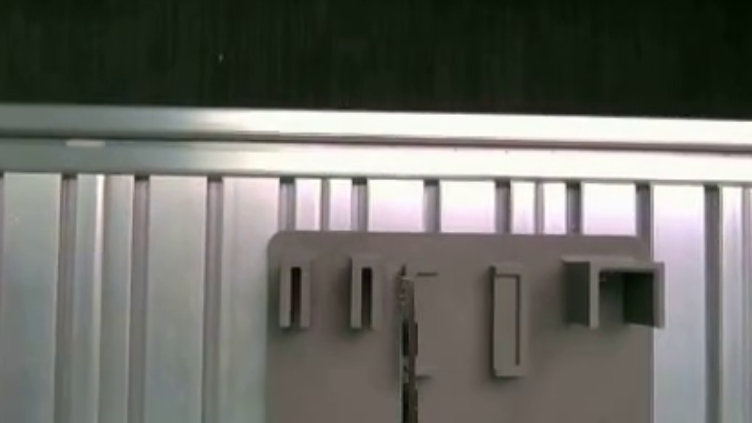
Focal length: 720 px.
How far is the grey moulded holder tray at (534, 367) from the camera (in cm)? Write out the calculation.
Physical size: about 20.8 cm
Opposite edges: (267, 415), (651, 415)
Apparent size = 651 - 267 = 384 px
Distance from the camera = focal length * physical size / apparent size = 720 * 20.8 / 384 = 39.0 cm
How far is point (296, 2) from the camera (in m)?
1.219
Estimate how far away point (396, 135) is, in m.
0.397
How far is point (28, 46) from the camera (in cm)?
120.5
